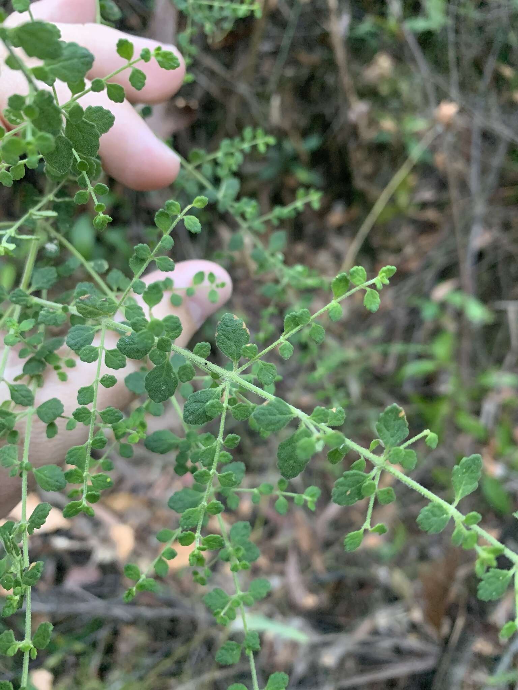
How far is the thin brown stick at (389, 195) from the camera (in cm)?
44.2
